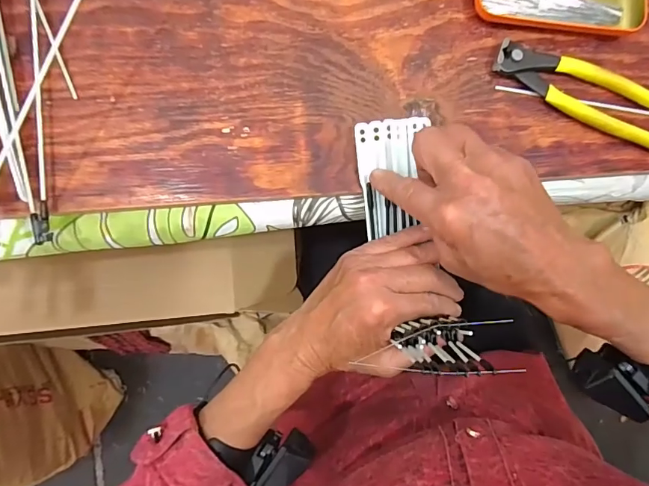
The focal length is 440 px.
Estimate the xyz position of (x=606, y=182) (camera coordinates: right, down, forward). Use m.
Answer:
(0.254, -0.054, 0.362)

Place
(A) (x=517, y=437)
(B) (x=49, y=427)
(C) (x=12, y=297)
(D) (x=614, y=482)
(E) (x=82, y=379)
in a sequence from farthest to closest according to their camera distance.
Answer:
(E) (x=82, y=379) > (B) (x=49, y=427) > (C) (x=12, y=297) > (A) (x=517, y=437) > (D) (x=614, y=482)

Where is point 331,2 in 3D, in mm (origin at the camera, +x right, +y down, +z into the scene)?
(9, -190, 354)

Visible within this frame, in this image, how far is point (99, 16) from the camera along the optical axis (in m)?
0.355

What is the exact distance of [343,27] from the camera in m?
0.353

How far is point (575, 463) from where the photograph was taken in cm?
26.1

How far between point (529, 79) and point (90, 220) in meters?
0.361

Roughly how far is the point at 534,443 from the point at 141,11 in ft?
1.372

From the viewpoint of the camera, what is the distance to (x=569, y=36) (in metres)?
0.350

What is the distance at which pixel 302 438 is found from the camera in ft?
1.218

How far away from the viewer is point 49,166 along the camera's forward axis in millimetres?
347

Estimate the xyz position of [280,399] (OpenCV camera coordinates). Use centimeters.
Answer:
(-3.0, 11.8, 34.1)

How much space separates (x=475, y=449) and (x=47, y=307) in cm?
40.5

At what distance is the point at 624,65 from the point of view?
0.353 metres

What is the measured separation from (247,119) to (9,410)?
77.8 cm

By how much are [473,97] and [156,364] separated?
1014 mm

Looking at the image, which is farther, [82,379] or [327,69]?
[82,379]

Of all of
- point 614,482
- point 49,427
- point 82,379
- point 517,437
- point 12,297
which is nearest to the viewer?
point 614,482

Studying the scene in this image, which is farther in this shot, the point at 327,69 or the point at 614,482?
the point at 327,69

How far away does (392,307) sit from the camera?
1.001 ft

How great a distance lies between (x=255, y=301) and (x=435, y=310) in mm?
229

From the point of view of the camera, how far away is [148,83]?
1.154 ft

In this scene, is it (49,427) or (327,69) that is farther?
(49,427)
